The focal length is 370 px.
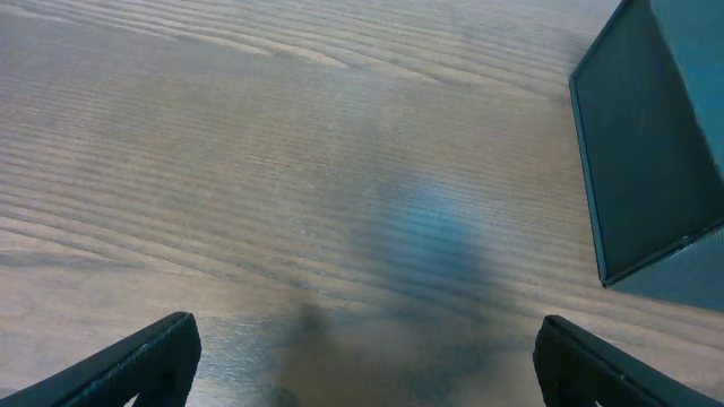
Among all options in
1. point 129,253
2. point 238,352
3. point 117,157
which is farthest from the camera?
point 117,157

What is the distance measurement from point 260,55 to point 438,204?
181mm

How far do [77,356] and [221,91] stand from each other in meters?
0.181

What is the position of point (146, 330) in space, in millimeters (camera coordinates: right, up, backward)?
(-48, -28, -79)

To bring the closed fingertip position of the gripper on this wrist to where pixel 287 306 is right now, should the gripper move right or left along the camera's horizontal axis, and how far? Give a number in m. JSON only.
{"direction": "left", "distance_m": 0.038}

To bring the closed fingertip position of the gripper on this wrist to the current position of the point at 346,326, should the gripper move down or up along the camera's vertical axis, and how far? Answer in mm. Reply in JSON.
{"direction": "down", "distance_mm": 28}

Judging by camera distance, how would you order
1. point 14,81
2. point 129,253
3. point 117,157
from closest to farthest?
1. point 129,253
2. point 117,157
3. point 14,81

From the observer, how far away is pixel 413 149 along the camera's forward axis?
0.249 metres

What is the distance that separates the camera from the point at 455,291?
7.89 inches

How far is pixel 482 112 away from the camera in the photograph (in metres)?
0.273

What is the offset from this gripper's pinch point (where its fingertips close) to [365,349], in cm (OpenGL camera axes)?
(0.2, -3.8, -8.6)

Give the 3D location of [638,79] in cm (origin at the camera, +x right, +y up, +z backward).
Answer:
(16.1, 7.3, -21.4)

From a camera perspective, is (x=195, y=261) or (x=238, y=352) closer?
(x=238, y=352)

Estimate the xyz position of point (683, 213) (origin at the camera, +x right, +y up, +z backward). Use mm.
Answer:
(143, -4, -163)

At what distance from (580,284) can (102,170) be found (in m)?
0.291

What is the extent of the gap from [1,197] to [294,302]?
179 mm

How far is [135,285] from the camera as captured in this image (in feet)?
0.616

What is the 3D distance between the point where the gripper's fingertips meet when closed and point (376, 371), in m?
0.094

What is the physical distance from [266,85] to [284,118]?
36 mm

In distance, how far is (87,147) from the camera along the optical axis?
0.228 m

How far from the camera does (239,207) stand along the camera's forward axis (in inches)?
8.50

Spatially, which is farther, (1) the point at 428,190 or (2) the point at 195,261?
(1) the point at 428,190

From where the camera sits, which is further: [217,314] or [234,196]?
[234,196]

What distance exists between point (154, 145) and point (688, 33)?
1.050ft

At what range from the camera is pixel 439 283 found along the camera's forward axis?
0.202 m

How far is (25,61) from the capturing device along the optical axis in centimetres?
26.1

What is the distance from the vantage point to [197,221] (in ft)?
0.685
